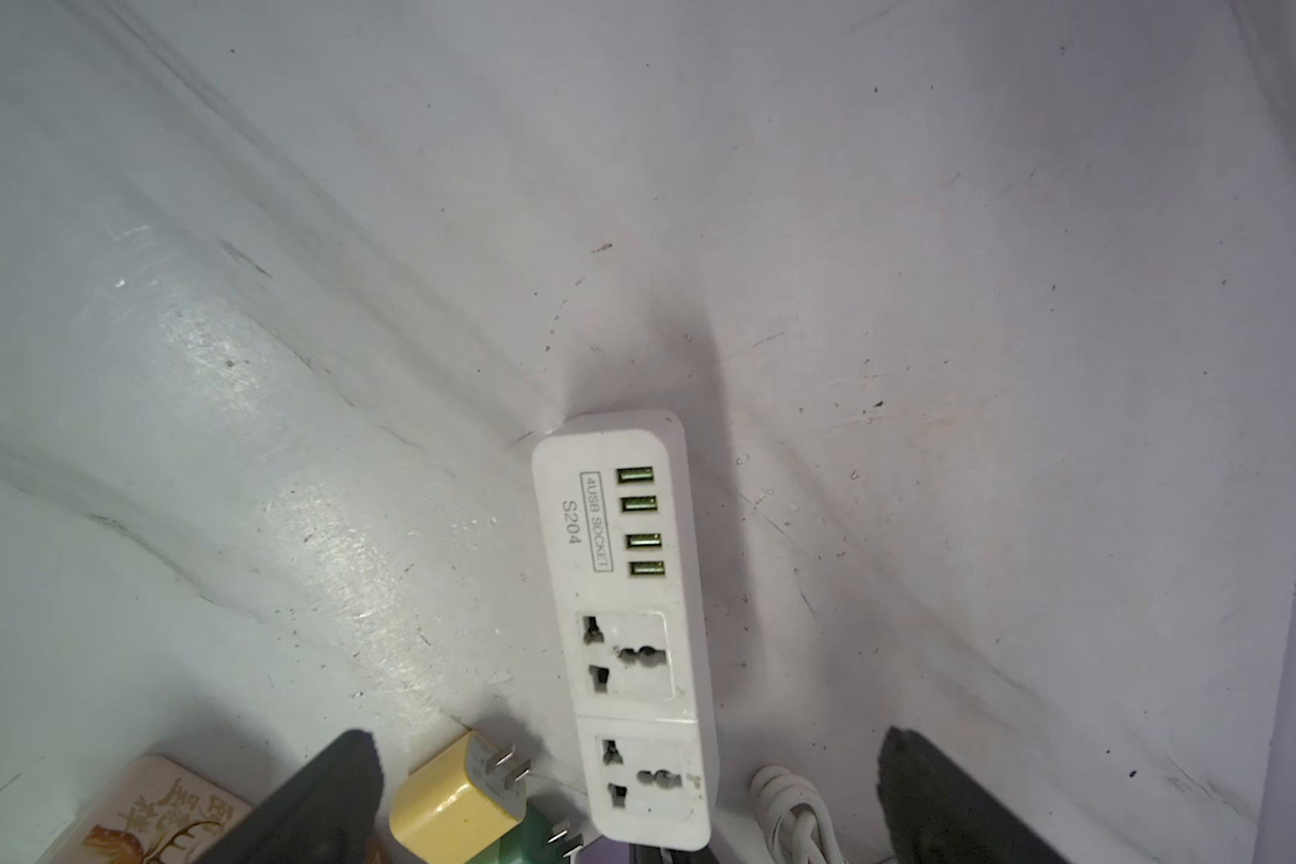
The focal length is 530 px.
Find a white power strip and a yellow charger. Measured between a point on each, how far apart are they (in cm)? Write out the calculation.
White power strip: pixel (610, 467), depth ≈ 16.6 cm
Yellow charger: pixel (458, 803), depth ≈ 22.5 cm
Gap in the image plane ≈ 15.2 cm
Depth gap = 22.5 - 16.6 = 5.9 cm
Distance = √(gap in the image plane² + depth gap²) = √(15.2² + 5.9²) = 16.3 cm
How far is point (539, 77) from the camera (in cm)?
16.8
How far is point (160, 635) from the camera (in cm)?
20.9
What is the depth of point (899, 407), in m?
0.223
